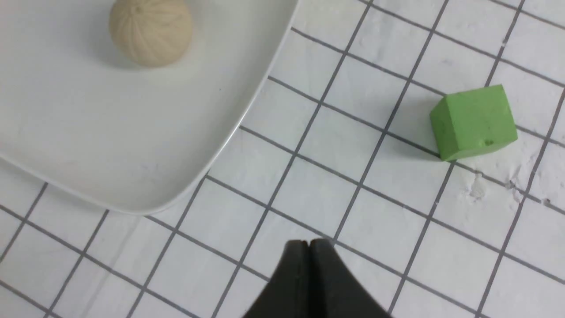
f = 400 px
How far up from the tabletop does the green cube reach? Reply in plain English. The green cube rises 3.5 centimeters from the tabletop.
